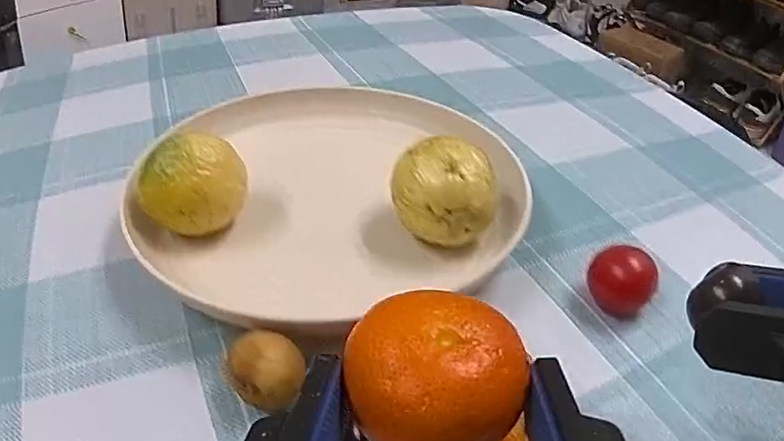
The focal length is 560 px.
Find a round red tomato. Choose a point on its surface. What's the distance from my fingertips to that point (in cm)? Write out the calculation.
Where the fingertips would meet: at (435, 373), depth ≈ 13.1 cm
Round red tomato: at (624, 273), depth ≈ 25.8 cm
Forward = object depth − fingertip depth = 25.8 − 13.1 = 12.7 cm
Right of the fingertips ≈ 9.1 cm
Down from the fingertips ≈ -1.3 cm
Straight-line distance = √(forward² + right² + down²) = √(12.7² + 9.1² + (-1.3)²) = 15.7 cm
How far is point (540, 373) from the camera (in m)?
0.115
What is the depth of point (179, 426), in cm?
19.6
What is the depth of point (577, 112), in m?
0.469
